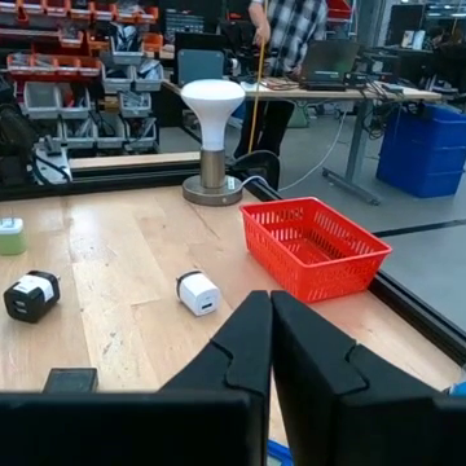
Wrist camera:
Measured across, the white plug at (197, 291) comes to 1.8 inches.
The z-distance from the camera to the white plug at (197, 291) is 15.7 inches.
